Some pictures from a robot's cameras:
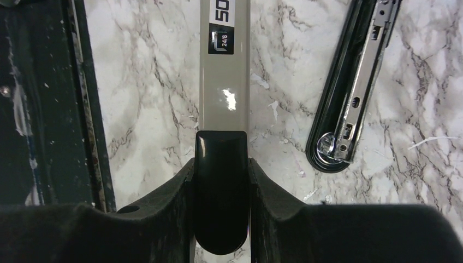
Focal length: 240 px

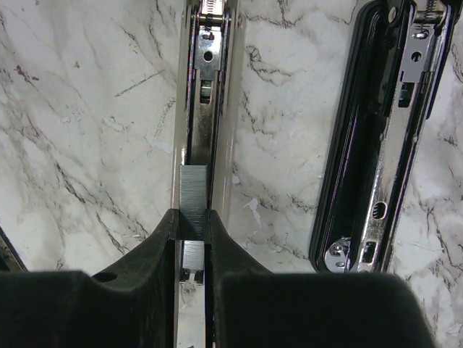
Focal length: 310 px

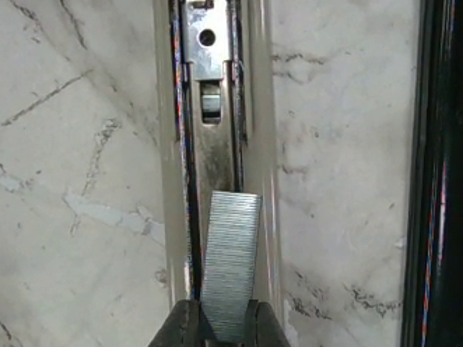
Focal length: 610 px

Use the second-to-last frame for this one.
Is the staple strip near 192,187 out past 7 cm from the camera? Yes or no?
yes
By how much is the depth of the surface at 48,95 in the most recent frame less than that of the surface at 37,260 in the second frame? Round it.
3 cm
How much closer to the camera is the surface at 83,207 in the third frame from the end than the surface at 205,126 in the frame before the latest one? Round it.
12 cm
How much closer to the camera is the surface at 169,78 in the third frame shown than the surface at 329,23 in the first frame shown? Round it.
3 cm
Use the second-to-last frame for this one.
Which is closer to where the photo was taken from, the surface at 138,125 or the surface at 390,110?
the surface at 390,110
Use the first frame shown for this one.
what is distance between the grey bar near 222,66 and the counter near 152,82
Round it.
13 cm
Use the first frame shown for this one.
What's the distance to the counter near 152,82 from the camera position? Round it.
23 cm
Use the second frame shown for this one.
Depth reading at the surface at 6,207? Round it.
20 cm
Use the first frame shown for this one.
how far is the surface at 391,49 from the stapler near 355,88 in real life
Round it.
6 cm
